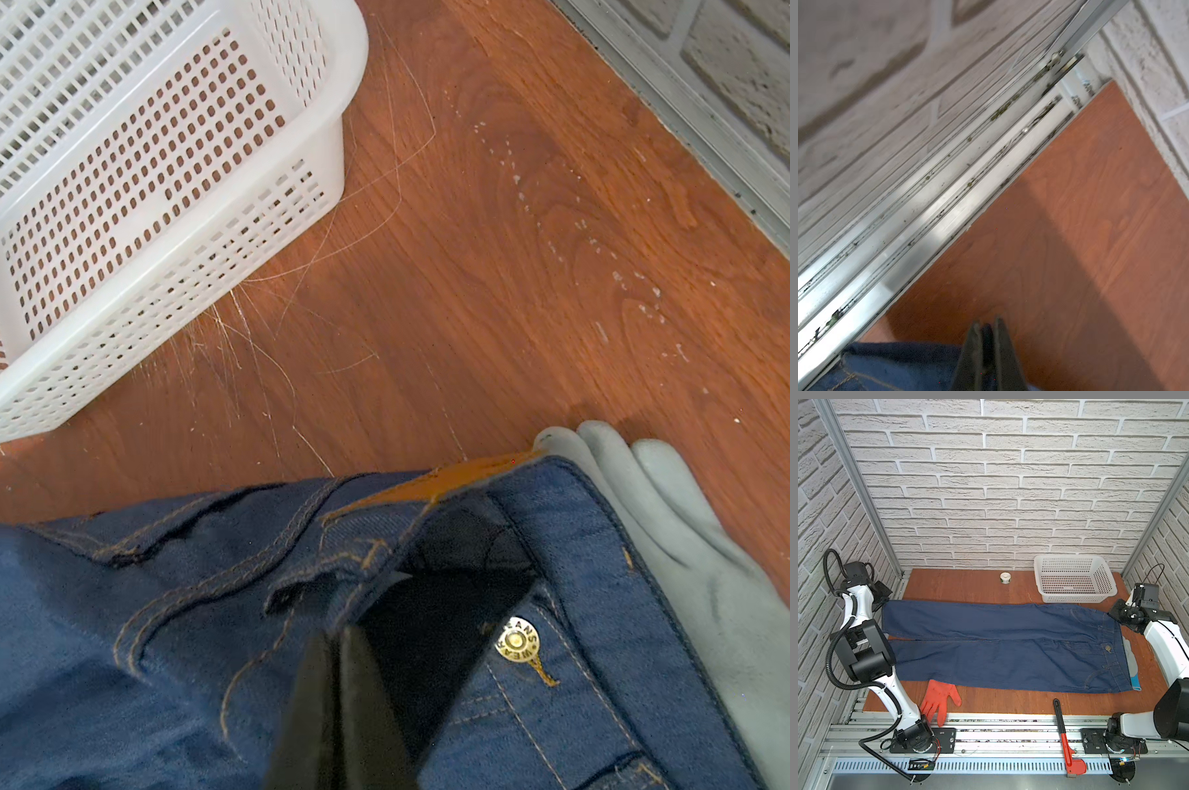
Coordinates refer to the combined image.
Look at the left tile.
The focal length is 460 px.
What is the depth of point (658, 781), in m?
0.187
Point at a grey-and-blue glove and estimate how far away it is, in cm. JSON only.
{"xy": [701, 574], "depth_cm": 19.8}
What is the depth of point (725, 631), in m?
0.191
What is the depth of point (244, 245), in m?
0.260
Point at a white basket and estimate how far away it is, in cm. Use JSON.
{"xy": [60, 204], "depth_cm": 38.0}
